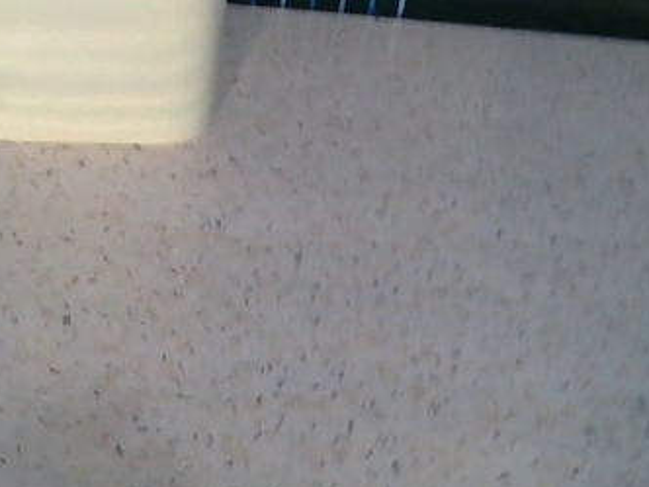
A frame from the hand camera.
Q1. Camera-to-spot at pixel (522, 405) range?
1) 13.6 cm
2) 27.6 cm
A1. 2

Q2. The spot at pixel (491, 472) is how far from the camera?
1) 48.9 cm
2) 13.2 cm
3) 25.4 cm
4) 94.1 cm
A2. 3

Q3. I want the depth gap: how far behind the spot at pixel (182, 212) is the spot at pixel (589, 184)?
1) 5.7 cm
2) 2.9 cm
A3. 1

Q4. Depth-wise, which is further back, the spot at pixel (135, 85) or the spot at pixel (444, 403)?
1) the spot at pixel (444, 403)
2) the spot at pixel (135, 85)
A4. 2

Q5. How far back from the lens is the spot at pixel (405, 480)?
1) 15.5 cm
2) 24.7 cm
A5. 2

